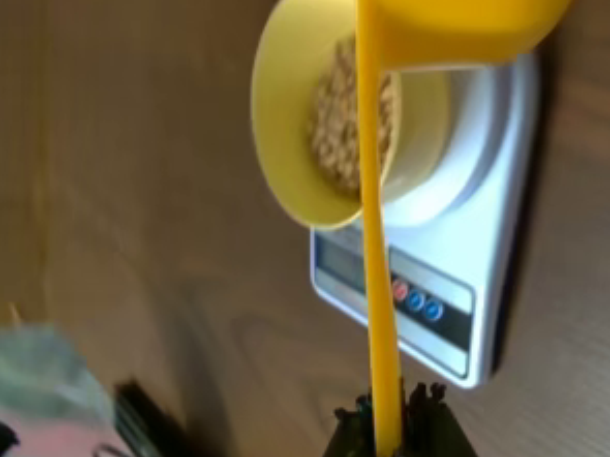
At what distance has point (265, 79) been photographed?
14.43 inches

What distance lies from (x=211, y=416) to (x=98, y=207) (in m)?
0.331

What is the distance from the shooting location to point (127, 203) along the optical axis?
771mm

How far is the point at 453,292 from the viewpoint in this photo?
13.56 inches

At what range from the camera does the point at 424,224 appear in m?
0.355

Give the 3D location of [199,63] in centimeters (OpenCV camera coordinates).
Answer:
(-9.1, -14.5, 59.9)

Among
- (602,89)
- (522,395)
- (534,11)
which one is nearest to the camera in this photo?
(534,11)

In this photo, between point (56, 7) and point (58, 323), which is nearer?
point (56, 7)

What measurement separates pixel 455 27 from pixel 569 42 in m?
0.221

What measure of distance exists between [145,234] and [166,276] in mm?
59

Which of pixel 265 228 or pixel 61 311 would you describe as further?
pixel 61 311

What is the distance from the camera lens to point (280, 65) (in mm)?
364

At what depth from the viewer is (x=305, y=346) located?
0.504m

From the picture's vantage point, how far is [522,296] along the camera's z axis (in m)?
0.334

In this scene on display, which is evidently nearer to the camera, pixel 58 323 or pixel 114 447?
pixel 114 447

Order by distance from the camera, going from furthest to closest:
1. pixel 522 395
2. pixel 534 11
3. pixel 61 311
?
pixel 61 311 → pixel 522 395 → pixel 534 11

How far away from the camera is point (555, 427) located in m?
0.325

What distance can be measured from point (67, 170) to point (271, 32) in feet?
2.204

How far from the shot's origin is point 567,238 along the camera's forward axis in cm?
30.9

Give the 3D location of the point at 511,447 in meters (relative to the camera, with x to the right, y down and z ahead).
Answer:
(0.111, 0.117, 0.349)

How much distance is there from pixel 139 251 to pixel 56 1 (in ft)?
1.276

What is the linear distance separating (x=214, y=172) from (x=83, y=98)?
1.147 ft

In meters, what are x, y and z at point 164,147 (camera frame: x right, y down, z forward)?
(-0.136, -0.079, 0.679)
